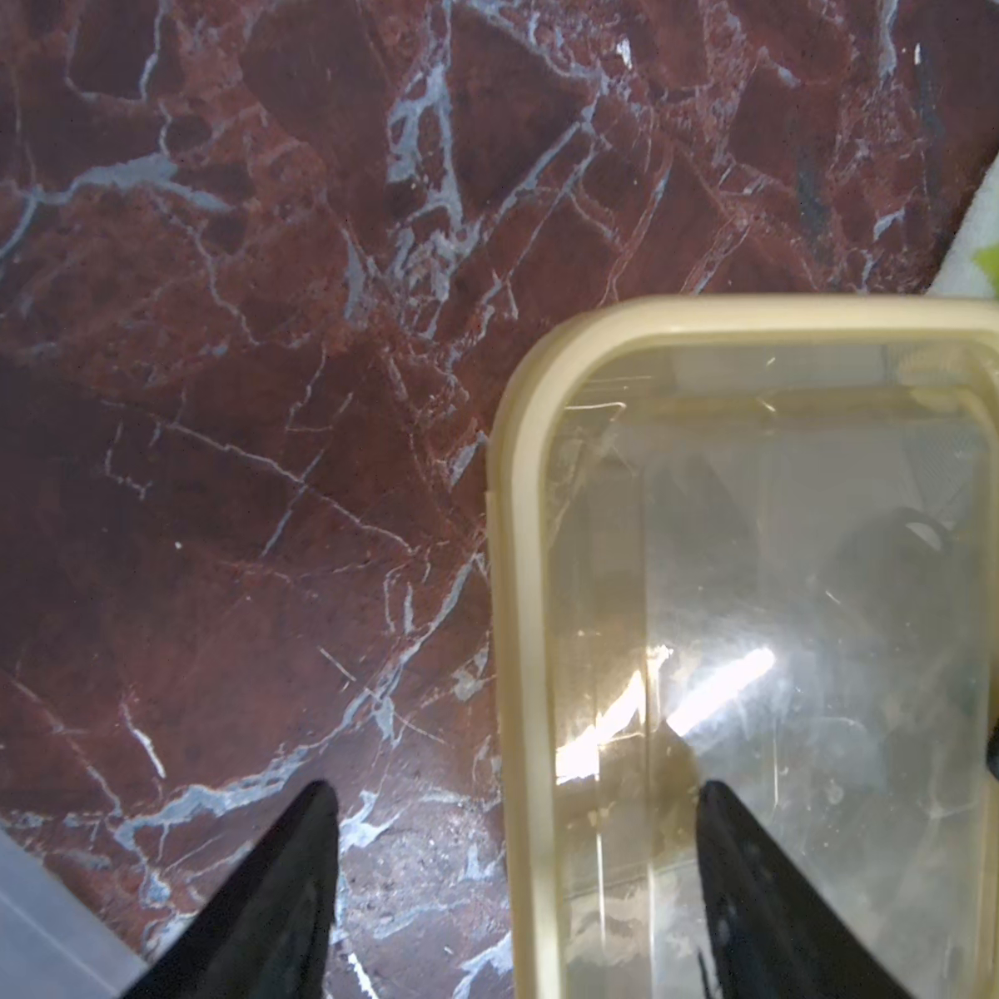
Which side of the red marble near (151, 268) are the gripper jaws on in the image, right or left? Right.
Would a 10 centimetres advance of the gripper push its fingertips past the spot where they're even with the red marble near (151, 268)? Yes.
